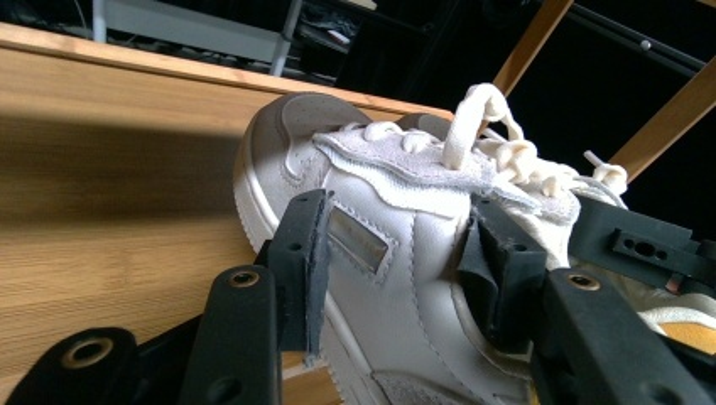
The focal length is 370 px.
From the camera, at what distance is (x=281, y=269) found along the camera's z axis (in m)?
0.073

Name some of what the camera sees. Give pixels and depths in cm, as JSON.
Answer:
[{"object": "shelf board", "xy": [108, 210], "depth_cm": 14.7}]

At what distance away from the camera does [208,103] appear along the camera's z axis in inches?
9.28

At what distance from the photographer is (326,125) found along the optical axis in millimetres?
148

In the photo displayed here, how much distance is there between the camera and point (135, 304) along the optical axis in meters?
0.124

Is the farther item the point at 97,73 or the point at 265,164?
the point at 97,73

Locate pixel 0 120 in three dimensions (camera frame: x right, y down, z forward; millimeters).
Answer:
(-155, -36, 158)

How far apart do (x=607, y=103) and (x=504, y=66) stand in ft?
2.742

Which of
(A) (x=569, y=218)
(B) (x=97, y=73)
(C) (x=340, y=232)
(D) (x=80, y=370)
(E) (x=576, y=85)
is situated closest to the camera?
(D) (x=80, y=370)

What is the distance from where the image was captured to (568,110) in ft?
3.453

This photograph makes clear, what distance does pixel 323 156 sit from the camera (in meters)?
0.115

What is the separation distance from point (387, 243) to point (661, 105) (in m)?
1.129

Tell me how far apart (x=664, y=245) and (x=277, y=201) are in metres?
0.137

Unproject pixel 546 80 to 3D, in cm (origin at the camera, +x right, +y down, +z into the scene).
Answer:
(56.0, -36.6, 108.6)

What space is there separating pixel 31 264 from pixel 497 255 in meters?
0.144

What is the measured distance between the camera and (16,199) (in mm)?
134

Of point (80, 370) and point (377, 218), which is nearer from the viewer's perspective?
point (80, 370)

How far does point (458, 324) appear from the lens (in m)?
0.080
